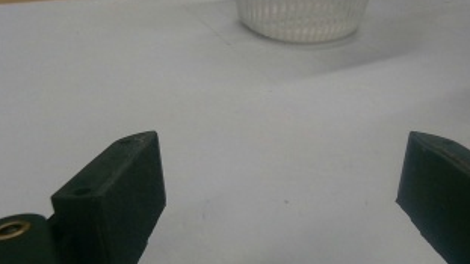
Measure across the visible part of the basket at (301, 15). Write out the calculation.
Real span ≈ 11.9 cm
Opposite edges: (239, 18), (363, 18)
Span in the image = 363 - 239 = 124 px
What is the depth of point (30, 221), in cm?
7.1
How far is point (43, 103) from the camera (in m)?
0.208
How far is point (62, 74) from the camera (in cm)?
23.2
